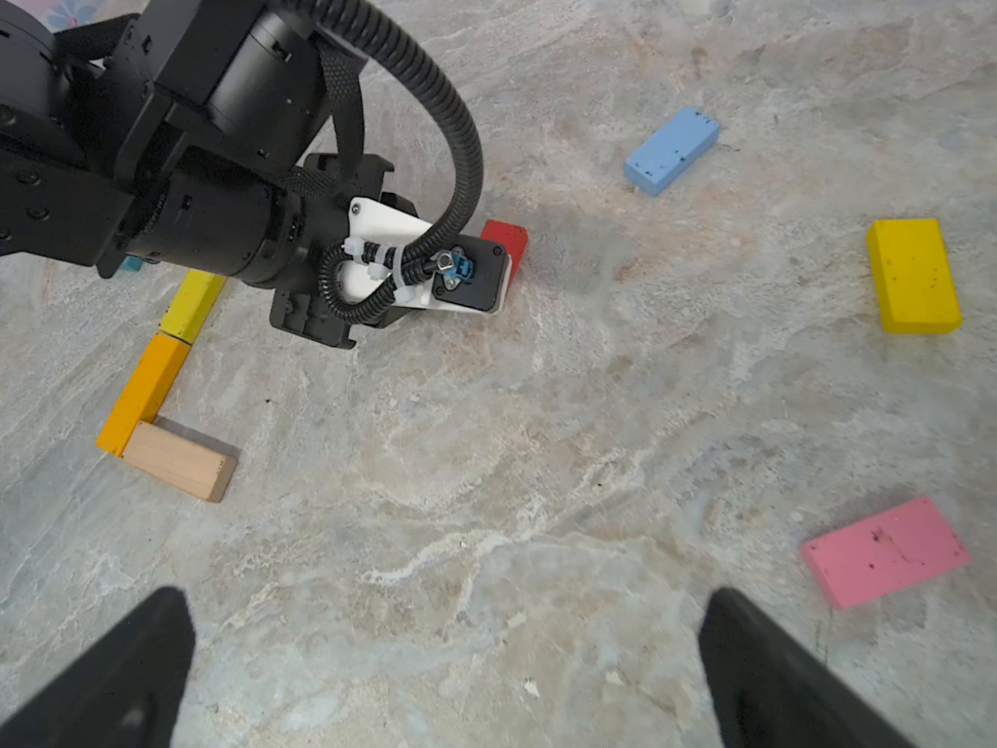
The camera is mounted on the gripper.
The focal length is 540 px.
Question: After mirroring the image top-to-bottom, which would appear higher, the yellow block at (x=919, y=305) or the pink wooden block at (x=887, y=553)?
Answer: The pink wooden block.

Question: Should a hand pushing the pink wooden block at (x=887, y=553) toward the gripper rest on its left side, camera's view?
Answer: No.

